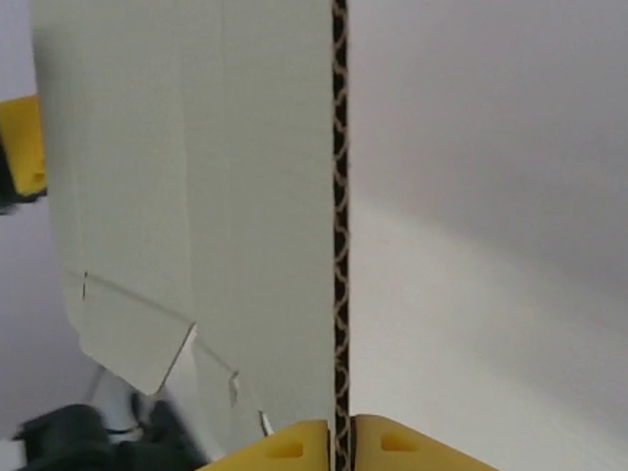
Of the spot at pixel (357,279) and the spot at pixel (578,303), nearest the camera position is the spot at pixel (578,303).
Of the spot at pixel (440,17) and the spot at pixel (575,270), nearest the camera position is the spot at pixel (575,270).
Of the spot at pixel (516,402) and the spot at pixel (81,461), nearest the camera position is the spot at pixel (516,402).
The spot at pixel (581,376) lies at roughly 28.8cm from the camera.
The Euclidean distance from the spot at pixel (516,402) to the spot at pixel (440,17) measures 31.8cm.
